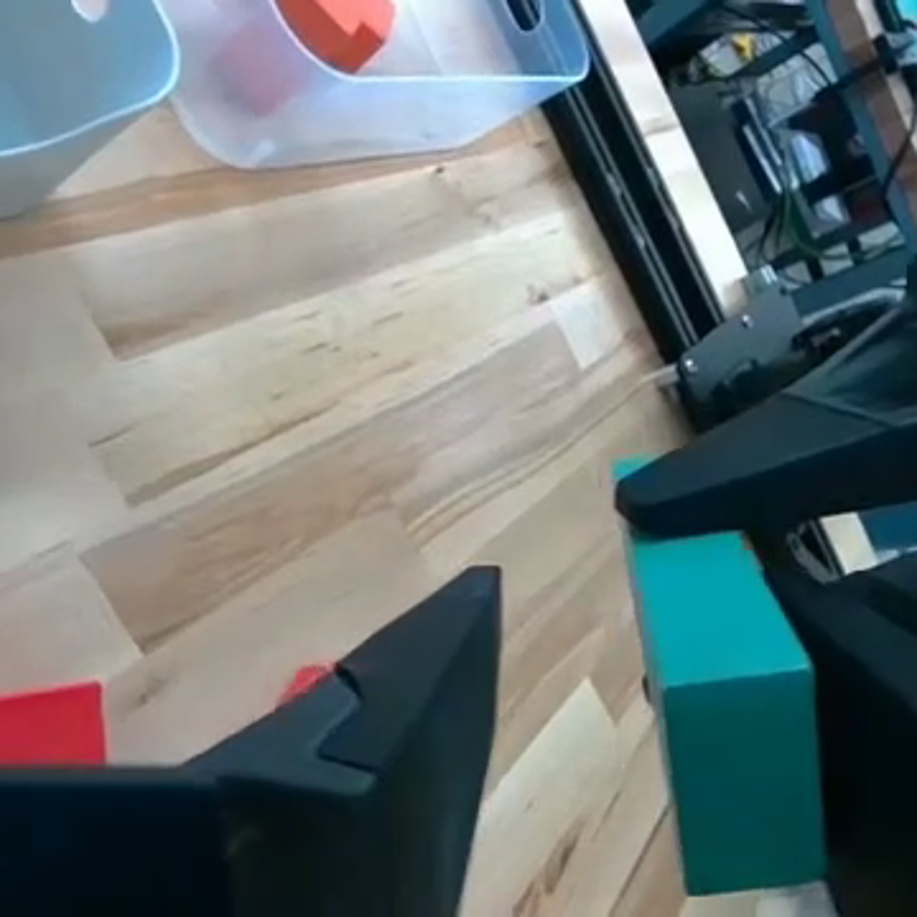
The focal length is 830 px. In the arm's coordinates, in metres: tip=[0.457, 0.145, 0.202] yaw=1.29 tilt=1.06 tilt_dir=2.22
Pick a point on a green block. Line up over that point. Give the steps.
Green block: at (727, 663)
Where the gripper would land: (641, 610)
Gap right in the image ≈ -0.014 m, after correcting for the viewing angle (in raw pixels, the point is right of the landing spot)
Gap up in the image ≈ -0.012 m
Image right, in the arm's axes = (cos(yaw), sin(yaw)) = (cos(1.29), sin(1.29)) = (0.277, 0.961)
Image up, in the arm's axes = (-sin(yaw), cos(yaw)) = (-0.961, 0.277)
Move = gap right * image right + gap up * image up = -0.014 * (0.277, 0.961) + (-0.012) * (-0.961, 0.277) = (0.008, -0.017) m
Goal = tip + move = (0.457, 0.145) + (0.008, -0.017) = (0.465, 0.128) m
Length of the move = sqrt(0.008^2 + (-0.017)^2) = 0.019 m
Lined up before the move (within 0.02 m)? 0.019 < 0.02, so yes
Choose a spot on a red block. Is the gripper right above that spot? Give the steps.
Red block: at (36, 727)
Where the gripper would land: (641, 610)
Gap right in the image ≈ -0.020 m
Gap up in the image ≈ 0.000 m
Image right, in the arm's axes = (cos(yaw), sin(yaw)) = (cos(1.29), sin(1.29)) = (0.277, 0.961)
Image up, in the arm's axes = (-sin(yaw), cos(yaw)) = (-0.961, 0.277)
Move = gap right * image right + gap up * image up = -0.020 * (0.277, 0.961) + 0.000 * (-0.961, 0.277) = (-0.006, -0.019) m
Goal = tip + move = (0.457, 0.145) + (-0.006, -0.019) = (0.451, 0.126) m
Length of the move = sqrt((-0.006)^2 + (-0.019)^2) = 0.01992 m
Lined up (within 0.02 m)? 0.01992 < 0.02, so yes
